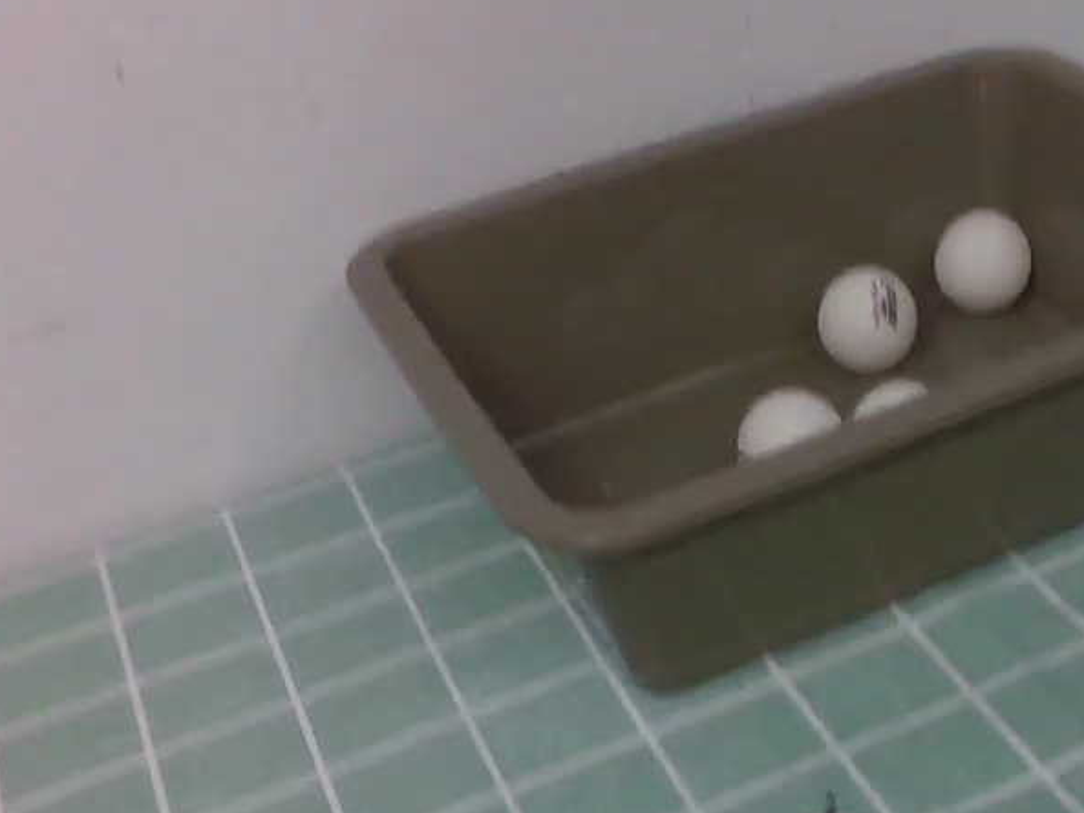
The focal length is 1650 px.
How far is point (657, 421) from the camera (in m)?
0.648
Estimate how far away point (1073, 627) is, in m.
0.535
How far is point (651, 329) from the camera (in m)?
0.649
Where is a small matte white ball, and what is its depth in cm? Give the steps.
Location: (986, 249)
Endpoints: (982, 209), (982, 313)
Size in the image = 313 - 209 = 104 px
Actual size ≈ 4.2 cm
Depth = focal length · actual size / size in the image = 1650 · 4.2 / 104 = 66.6 cm
